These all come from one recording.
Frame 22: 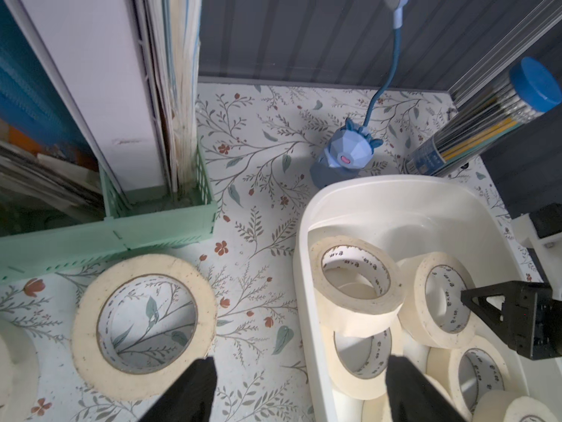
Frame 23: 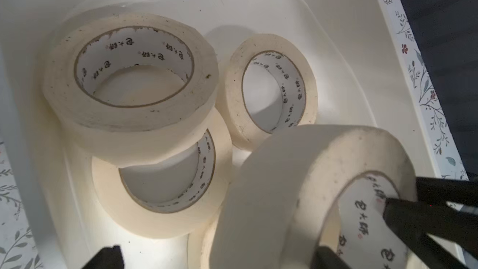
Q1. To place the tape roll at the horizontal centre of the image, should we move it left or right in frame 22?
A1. right

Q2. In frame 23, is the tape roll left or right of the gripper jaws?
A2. left

